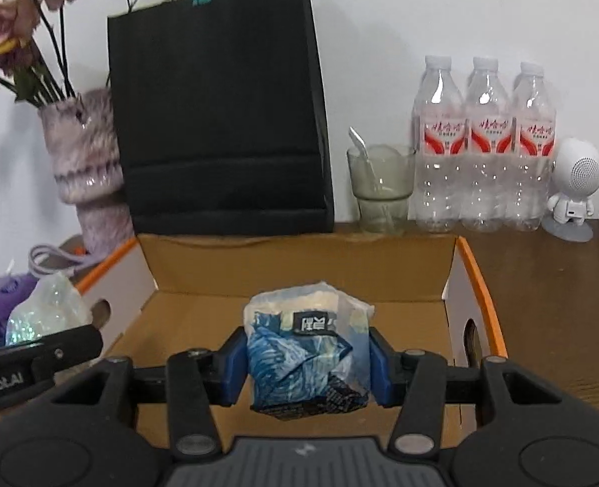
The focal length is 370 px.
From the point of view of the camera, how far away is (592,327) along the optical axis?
264mm

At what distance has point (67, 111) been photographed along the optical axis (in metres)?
0.393

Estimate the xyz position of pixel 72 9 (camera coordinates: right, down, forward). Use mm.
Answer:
(-375, -383, 434)

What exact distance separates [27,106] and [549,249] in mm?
887

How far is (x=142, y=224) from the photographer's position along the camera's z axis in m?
0.452

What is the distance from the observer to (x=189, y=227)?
1.465ft

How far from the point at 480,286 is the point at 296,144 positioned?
9.15 inches

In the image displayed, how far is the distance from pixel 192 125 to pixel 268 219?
0.139m

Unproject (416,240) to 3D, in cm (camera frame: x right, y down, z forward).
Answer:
(10.1, -0.2, 31.2)

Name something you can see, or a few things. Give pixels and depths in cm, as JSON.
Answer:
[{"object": "crumpled blue-and-white wrapper", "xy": [305, 352], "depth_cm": 12.5}, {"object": "open cardboard box", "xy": [299, 266], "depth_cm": 34.8}, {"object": "black paper bag", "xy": [216, 112], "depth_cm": 38.2}]

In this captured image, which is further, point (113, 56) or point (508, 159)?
point (508, 159)

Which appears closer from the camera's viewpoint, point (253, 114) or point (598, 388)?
point (598, 388)

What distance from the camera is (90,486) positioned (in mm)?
40

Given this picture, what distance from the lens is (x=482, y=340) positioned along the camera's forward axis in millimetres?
210

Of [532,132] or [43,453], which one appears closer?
[43,453]

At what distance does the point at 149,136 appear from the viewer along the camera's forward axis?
0.404m

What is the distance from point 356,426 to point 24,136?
747 millimetres

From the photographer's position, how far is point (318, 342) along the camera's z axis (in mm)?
126
